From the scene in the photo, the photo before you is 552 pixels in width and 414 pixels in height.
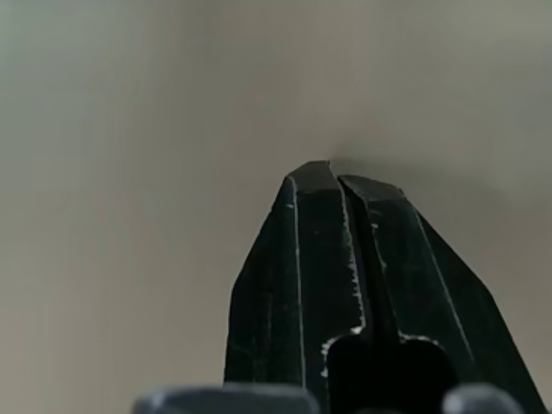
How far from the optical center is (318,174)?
0.09 m

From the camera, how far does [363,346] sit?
2.41 inches

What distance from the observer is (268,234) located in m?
0.07

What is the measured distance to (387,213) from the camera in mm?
74

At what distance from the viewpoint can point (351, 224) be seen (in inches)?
2.92

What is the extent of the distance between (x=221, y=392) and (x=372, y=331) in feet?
0.06

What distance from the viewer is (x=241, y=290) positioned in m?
0.07

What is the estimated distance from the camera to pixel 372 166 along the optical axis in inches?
3.55

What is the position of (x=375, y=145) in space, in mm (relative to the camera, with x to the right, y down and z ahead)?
(15, -9, 90)

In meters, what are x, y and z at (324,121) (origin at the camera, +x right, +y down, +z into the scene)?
(0.008, -0.015, 0.103)

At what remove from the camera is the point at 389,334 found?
0.204 ft

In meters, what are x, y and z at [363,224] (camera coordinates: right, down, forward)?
(0.011, 0.002, 0.074)

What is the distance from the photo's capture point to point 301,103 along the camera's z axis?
10.4 centimetres
